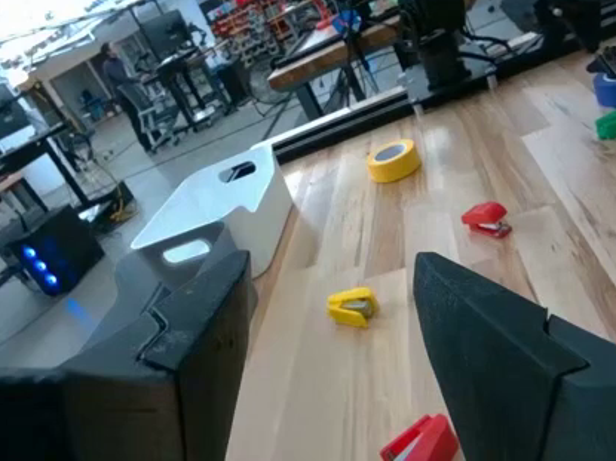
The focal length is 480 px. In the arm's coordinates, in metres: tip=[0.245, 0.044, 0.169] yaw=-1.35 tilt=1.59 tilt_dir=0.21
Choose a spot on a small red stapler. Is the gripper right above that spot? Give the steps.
Small red stapler: pixel (483, 217)
Spot straight below the gripper: below the picture
Error right in the picture ≈ 0.091 m
Error up in the picture ≈ 0.279 m
Picture right, in the arm's axes = (cos(yaw), sin(yaw)) = (cos(-1.35), sin(-1.35)) = (0.219, -0.976)
Picture up, in the arm's axes = (-sin(yaw), cos(yaw)) = (0.976, 0.219)
Move = error right × picture right + error up × picture up = 0.091 × (0.219, -0.976) + 0.279 × (0.976, 0.219) = (0.292, -0.028) m
New position = tip + move = (0.245, 0.044) + (0.292, -0.028) = (0.537, 0.016) m
Distance to move = √(0.292² + (-0.028)²) = 0.293 m
Lined up (within 0.02 m)? 0.293 ≥ 0.02, so no
